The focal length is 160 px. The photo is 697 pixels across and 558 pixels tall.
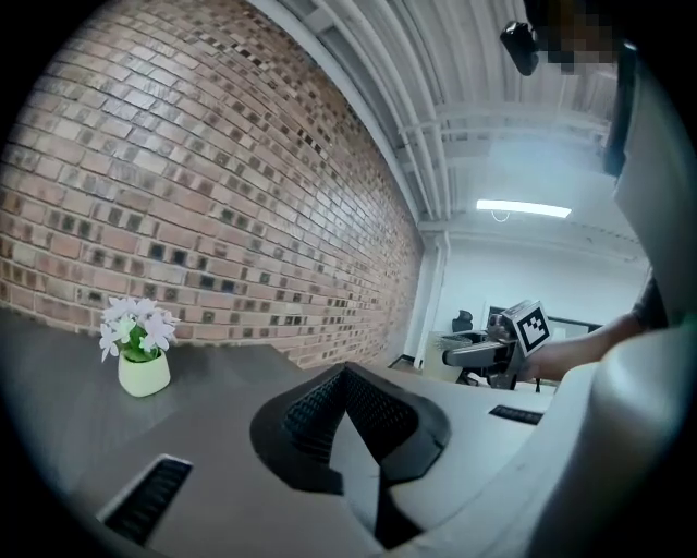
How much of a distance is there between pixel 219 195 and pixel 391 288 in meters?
1.79

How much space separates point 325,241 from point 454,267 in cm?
271.5

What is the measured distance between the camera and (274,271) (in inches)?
27.00

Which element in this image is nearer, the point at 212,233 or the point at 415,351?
the point at 212,233

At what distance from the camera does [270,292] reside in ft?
2.24

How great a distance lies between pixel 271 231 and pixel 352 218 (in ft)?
1.97

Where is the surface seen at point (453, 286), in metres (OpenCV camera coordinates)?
(1.876, 0.134, 2.639)

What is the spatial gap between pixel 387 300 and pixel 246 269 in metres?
1.53

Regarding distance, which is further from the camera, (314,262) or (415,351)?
(415,351)

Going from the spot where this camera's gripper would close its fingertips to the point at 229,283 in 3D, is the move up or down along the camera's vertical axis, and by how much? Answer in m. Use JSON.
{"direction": "up", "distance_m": 0.034}

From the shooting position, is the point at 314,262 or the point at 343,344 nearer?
the point at 314,262

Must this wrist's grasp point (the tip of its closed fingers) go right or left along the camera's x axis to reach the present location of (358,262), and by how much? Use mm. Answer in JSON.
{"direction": "right", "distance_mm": 72}

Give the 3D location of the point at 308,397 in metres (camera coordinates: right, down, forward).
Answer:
(-0.019, 0.057, 0.067)

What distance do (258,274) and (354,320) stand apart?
0.88 m

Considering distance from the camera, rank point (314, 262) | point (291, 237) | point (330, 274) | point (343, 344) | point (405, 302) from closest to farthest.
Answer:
point (291, 237), point (314, 262), point (330, 274), point (343, 344), point (405, 302)

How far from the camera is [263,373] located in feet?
1.50

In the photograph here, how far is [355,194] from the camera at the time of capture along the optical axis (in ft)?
3.54

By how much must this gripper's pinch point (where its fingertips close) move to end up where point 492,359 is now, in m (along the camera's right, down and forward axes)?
(0.204, 0.065, 0.070)

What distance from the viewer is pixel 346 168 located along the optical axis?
37.69 inches

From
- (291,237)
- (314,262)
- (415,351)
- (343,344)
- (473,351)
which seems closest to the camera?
(473,351)

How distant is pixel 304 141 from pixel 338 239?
57.8cm

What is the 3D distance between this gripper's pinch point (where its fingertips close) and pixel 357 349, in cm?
145.0

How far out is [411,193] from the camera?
2068 millimetres

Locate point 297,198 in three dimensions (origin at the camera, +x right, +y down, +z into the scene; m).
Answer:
(-0.239, -0.378, 0.717)

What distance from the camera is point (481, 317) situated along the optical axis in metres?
2.31

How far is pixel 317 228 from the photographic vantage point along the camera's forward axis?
2.789 feet

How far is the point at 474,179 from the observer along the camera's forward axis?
1.73 metres
